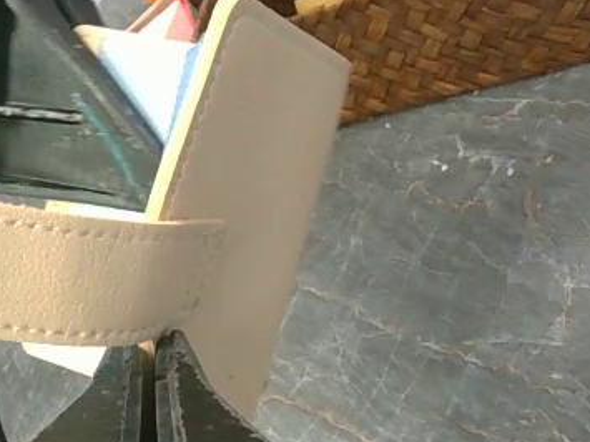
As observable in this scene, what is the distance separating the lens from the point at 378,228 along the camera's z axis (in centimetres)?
35.8

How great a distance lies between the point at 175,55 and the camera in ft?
0.64

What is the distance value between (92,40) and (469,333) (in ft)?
0.63

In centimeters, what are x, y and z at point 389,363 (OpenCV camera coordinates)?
(3.9, 6.1, 31.7)

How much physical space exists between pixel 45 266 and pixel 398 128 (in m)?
0.30

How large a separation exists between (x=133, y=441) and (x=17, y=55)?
154 millimetres

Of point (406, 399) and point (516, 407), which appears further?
point (406, 399)

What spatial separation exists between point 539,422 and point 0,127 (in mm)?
213

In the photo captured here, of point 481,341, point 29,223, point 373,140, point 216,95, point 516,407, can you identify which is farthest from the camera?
point 373,140

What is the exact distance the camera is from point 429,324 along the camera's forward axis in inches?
12.48

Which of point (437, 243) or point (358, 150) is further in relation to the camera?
point (358, 150)

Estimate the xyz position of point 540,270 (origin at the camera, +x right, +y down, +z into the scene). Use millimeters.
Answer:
(95, 20, 306)

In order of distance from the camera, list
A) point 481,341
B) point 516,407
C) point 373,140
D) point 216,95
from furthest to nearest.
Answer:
point 373,140 → point 481,341 → point 516,407 → point 216,95

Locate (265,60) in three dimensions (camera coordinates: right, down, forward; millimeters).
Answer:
(-6, -29, 132)

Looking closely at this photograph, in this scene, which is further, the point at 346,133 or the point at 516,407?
the point at 346,133

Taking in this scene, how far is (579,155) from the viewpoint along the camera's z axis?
324mm

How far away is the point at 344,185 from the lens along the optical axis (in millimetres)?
386

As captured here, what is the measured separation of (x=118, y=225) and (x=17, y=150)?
113 mm

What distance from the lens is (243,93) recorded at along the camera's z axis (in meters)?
0.13

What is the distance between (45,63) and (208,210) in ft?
0.33

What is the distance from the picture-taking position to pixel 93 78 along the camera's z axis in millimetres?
192

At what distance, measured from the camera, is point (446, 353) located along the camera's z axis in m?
0.31

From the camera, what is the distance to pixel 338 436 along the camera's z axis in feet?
1.02
